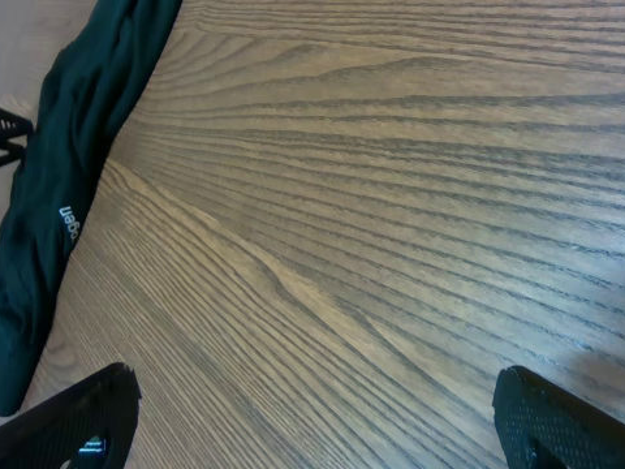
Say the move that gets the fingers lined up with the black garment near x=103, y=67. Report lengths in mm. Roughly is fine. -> left by 194mm; up by 50mm
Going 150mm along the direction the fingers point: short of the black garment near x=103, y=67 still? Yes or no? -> yes
